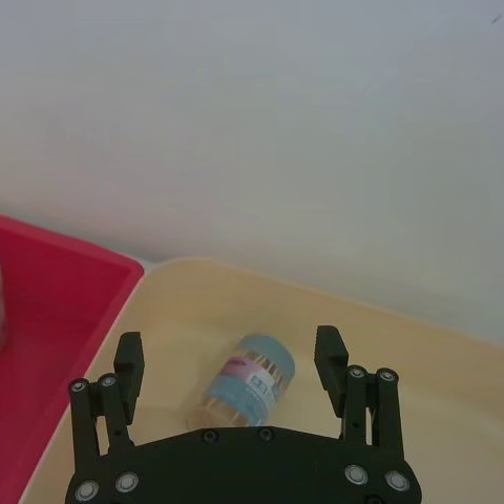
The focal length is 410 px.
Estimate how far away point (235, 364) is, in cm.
30.9
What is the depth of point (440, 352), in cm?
33.9
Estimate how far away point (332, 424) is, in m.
0.333
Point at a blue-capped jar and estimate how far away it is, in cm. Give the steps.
Location: (245, 379)
Opposite edges: (217, 372), (273, 407)
Apparent span = sqrt((273 - 217)^2 + (407 - 372)^2) = 66 px
Physical span ≈ 4.7 cm
Distance from the camera = focal length * physical span / apparent span = 410 * 4.7 / 66 = 29.2 cm
